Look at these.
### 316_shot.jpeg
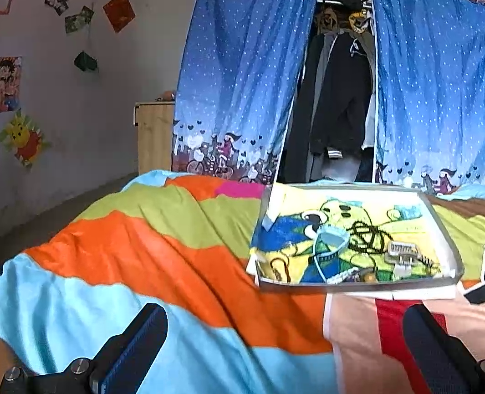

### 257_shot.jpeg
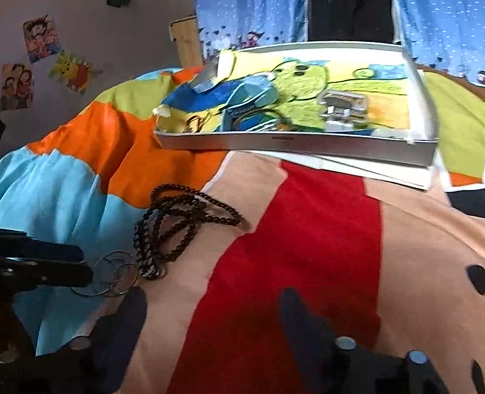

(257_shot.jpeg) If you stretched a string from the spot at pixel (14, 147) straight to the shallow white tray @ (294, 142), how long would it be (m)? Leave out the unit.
2.10
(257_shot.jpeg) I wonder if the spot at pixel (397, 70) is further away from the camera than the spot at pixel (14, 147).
no
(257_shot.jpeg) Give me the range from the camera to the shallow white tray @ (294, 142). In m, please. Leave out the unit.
0.28
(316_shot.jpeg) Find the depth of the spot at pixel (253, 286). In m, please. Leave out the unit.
0.40
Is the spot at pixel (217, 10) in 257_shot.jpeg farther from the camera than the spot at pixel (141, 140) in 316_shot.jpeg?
no
